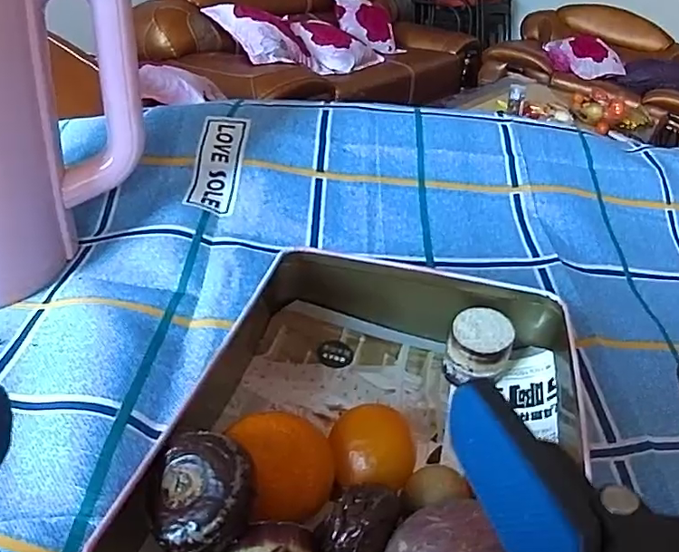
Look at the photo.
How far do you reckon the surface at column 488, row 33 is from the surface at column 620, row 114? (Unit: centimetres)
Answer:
Roughly 212 centimetres in a straight line.
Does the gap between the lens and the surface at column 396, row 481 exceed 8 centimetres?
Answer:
yep
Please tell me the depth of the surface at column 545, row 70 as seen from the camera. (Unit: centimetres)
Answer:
Approximately 301 centimetres.
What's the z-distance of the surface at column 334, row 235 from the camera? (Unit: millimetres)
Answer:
377 millimetres.
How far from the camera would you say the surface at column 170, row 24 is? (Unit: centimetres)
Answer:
Around 211 centimetres.
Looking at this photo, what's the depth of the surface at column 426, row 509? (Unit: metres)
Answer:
I'd estimate 0.16 metres.
